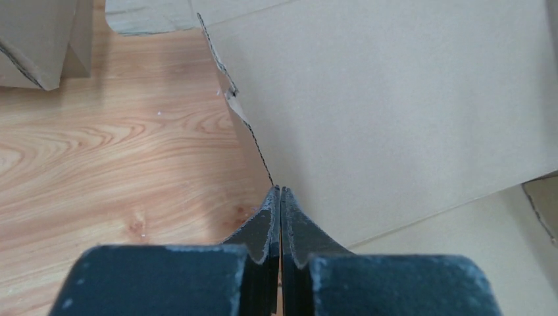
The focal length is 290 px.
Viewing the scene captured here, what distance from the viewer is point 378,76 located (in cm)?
20.4

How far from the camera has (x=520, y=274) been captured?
25.9 centimetres

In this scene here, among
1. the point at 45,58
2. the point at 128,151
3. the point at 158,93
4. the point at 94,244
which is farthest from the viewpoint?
the point at 158,93

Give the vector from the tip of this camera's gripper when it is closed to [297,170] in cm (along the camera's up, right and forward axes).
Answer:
(1.0, 1.1, 5.4)

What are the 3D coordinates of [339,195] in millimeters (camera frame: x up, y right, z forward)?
(-26, 40, 207)

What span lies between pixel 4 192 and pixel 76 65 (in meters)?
0.125

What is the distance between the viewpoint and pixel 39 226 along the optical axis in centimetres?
23.1

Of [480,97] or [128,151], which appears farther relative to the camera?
[128,151]

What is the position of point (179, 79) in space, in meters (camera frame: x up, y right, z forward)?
(0.087, -0.112, 0.302)

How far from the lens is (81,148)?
10.15 inches

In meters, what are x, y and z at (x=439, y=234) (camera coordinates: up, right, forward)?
(-0.065, 0.137, 0.249)

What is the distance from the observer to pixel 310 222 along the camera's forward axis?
0.322 ft

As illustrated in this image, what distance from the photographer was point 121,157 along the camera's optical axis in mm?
263

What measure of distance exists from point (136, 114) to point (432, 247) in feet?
0.993

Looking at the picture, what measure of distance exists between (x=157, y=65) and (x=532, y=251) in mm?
414

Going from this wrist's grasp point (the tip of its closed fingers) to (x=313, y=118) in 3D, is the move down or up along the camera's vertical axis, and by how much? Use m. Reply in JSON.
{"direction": "up", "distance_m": 0.047}

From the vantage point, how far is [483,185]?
216 millimetres

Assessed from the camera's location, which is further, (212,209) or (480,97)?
(212,209)

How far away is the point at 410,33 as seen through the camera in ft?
0.669

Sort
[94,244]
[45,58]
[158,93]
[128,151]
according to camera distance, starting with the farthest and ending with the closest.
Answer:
1. [158,93]
2. [128,151]
3. [94,244]
4. [45,58]

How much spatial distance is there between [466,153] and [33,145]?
1.190 feet

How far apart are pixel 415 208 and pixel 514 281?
0.468 feet

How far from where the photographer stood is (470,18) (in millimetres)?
206

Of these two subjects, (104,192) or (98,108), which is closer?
(104,192)

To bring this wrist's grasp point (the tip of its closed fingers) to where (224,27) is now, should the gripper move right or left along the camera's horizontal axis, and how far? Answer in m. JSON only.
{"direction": "left", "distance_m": 0.040}

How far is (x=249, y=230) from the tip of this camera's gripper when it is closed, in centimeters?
6.0

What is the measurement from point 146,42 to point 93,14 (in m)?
0.062
